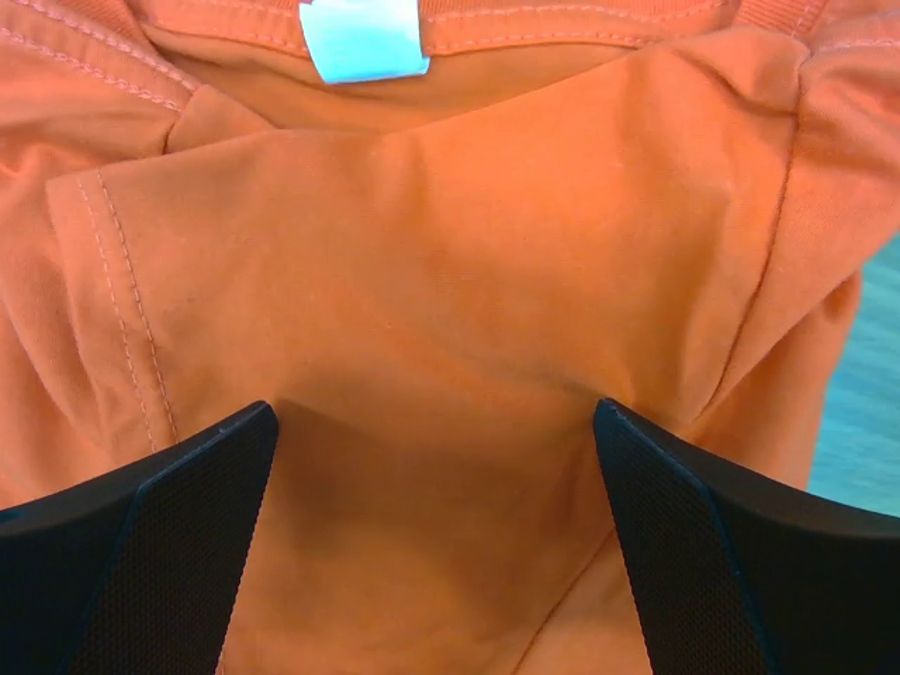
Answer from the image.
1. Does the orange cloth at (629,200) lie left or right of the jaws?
right
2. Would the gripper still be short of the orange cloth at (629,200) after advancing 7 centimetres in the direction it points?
nope
